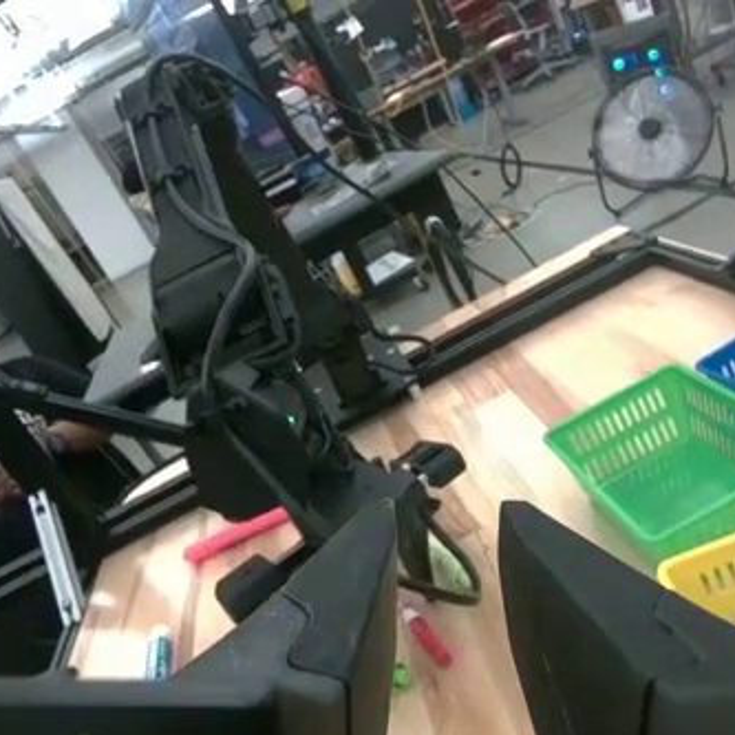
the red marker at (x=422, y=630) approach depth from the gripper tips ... 0.297 metres.
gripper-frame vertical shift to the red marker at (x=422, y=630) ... 0.253 metres down.
